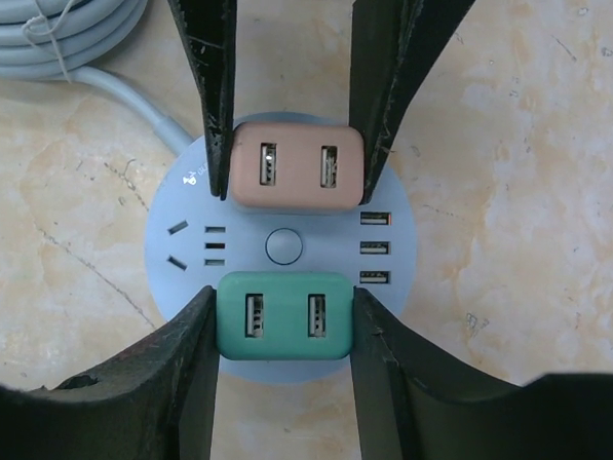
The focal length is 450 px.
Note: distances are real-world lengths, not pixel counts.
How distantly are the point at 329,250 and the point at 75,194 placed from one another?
11.5cm

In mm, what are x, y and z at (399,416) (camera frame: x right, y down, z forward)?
(17, 33, 78)

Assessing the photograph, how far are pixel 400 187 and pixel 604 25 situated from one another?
0.496ft

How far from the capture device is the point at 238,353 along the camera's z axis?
0.407 ft

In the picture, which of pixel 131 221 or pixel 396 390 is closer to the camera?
pixel 396 390

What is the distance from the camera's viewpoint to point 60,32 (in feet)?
0.539

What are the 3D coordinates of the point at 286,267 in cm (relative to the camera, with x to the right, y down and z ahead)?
(-0.8, 1.5, 17.4)

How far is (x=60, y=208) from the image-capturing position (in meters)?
0.194

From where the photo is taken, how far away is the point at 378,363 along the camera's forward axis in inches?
3.82

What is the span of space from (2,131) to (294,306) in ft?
0.519

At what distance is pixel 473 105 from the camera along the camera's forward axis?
0.716ft

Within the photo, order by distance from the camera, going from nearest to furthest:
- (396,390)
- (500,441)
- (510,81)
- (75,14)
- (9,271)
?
1. (500,441)
2. (396,390)
3. (75,14)
4. (9,271)
5. (510,81)

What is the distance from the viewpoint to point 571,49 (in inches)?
8.88

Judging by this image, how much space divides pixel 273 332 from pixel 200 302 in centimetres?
2.2

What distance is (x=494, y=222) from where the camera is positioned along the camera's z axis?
0.217 m

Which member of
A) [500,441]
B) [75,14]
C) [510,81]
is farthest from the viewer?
[510,81]

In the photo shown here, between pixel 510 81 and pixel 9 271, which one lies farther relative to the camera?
pixel 510 81

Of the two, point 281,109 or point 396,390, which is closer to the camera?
point 396,390

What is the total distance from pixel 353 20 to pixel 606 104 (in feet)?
0.509

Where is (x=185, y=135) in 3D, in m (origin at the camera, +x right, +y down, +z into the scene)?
(-0.053, -0.041, 0.194)

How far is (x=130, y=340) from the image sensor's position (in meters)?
0.195

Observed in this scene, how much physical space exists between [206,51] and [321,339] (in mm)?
82

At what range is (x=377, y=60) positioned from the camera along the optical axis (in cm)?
12.6
